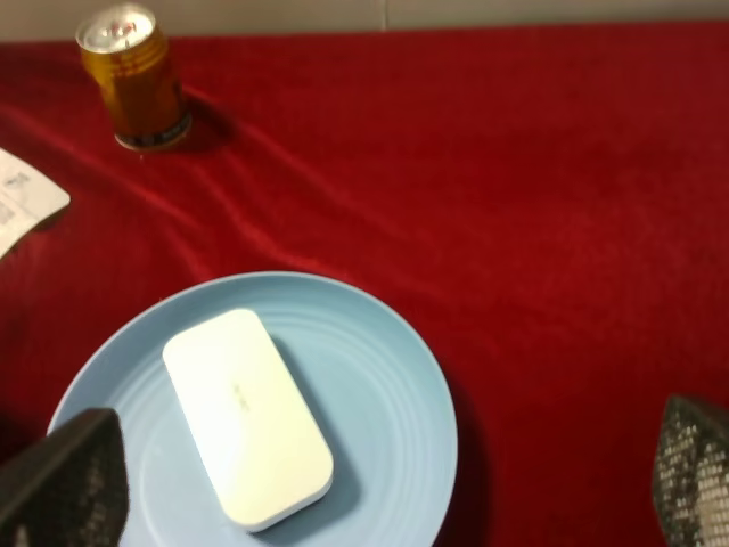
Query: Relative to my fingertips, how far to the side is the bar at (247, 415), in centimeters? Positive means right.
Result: -6.1
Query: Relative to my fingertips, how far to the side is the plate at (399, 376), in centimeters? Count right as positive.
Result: 2.4
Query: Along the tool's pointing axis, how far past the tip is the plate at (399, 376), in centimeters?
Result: 25.3
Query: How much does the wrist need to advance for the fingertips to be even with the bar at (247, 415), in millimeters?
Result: 226
